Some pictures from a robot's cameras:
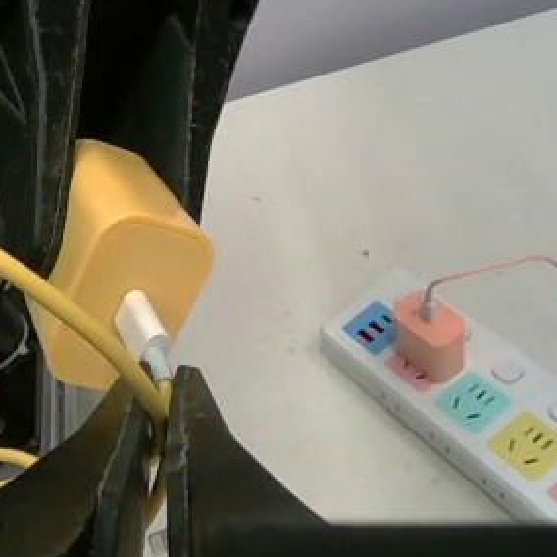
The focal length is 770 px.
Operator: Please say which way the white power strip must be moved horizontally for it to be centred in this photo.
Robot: left
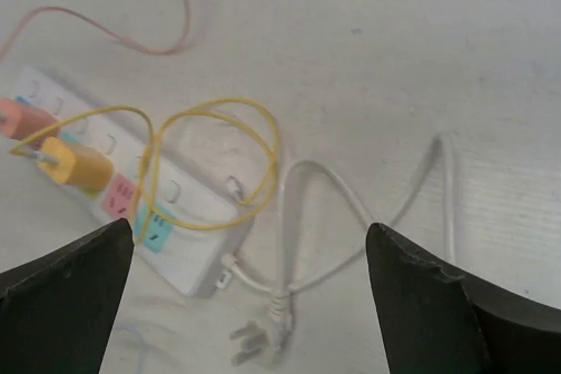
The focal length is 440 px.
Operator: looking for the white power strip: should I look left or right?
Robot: left
